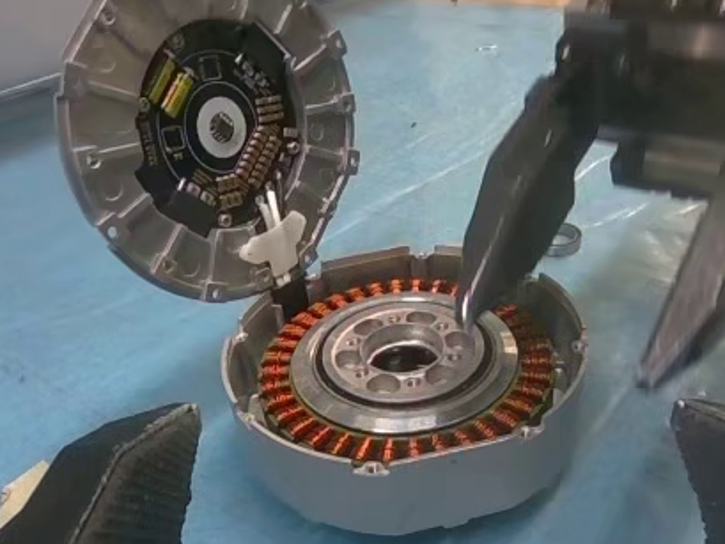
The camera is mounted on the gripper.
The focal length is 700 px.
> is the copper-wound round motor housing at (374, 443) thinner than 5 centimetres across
No.
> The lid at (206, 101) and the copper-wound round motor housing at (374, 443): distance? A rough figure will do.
10 centimetres.
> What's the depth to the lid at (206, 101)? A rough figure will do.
18 centimetres.
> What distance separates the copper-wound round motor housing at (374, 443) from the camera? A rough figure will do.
16 centimetres.
